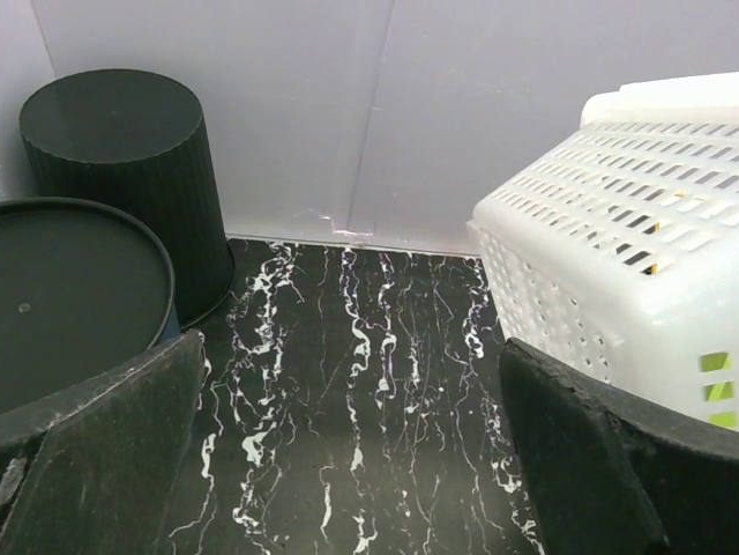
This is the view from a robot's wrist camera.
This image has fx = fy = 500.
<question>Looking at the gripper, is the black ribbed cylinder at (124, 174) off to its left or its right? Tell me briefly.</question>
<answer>That's left.</answer>
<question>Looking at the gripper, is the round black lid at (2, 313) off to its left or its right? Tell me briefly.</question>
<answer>That's left.</answer>
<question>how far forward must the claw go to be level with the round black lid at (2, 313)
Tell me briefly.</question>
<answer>Close to 14.6 cm.</answer>
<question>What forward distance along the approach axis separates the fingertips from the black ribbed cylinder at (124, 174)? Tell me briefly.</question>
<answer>About 31.7 cm, forward only.</answer>
